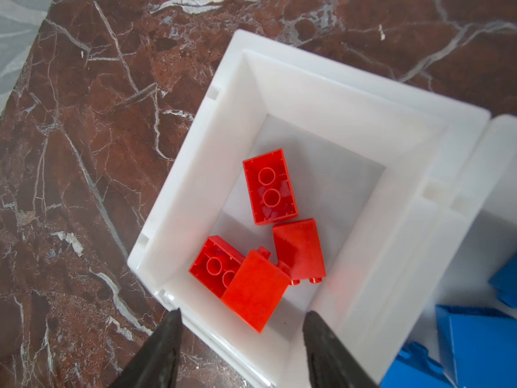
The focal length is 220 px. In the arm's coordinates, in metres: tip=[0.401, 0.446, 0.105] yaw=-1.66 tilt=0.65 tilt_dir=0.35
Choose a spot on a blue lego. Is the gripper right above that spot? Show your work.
Blue lego: pixel (481, 354)
Going straight down, the gripper lands at: (265, 287)
Error right in the picture ≈ 0.120 m
Error up in the picture ≈ -0.030 m
Picture right, in the arm's axes = (cos(yaw), sin(yaw)) = (cos(-1.66), sin(-1.66)) = (-0.089, -0.996)
Picture up, in the arm's axes = (-sin(yaw), cos(yaw)) = (0.996, -0.089)
Move = error right × picture right + error up × picture up = 0.120 × (-0.089, -0.996) + (-0.030) × (0.996, -0.089) = (-0.041, -0.117) m
Target = tip + move = (0.401, 0.446) + (-0.041, -0.117) = (0.360, 0.329) m
Distance to move = √((-0.041)² + (-0.117)²) = 0.124 m
Lined up (within 0.02 m)? 0.124 ≥ 0.02, so no
